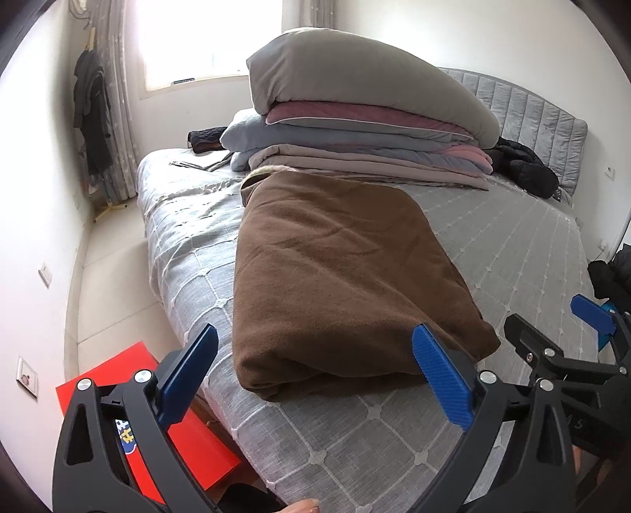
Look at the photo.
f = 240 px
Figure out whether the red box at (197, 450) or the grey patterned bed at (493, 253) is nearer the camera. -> the red box
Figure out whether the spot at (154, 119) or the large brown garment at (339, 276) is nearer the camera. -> the large brown garment at (339, 276)
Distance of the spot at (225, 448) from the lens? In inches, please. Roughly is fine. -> 10 inches
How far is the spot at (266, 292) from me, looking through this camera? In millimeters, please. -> 208 millimeters
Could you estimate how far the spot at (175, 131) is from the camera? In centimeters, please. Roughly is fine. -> 162 centimeters
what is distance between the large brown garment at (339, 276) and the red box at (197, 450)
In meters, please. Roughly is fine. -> 0.33 meters
